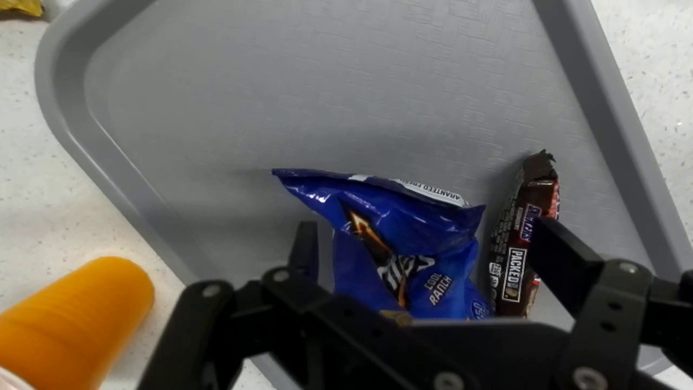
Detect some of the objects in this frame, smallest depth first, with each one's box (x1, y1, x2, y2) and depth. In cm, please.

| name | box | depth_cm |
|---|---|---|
| blue chip bag | [272, 169, 491, 320] | 19.6 |
| orange cup | [0, 257, 154, 390] | 22.1 |
| gray plastic tray | [36, 0, 693, 287] | 25.4 |
| brown candy bar | [489, 150, 559, 317] | 25.8 |

